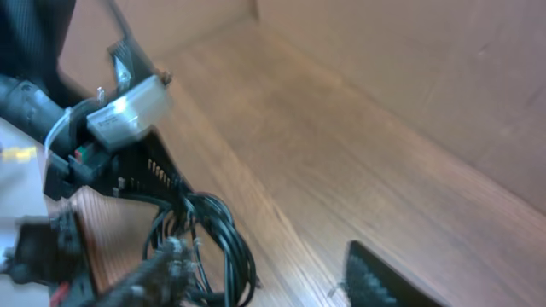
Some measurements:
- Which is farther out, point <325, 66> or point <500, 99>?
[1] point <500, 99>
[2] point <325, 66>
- [2] point <325, 66>
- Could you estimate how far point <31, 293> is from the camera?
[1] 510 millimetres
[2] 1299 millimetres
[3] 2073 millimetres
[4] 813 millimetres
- [1] 510 millimetres
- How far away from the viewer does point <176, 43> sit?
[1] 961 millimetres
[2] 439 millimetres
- [1] 961 millimetres
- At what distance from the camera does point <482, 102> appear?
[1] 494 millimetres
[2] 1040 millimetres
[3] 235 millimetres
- [1] 494 millimetres
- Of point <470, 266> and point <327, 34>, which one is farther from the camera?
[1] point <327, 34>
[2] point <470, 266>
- [1] point <327, 34>
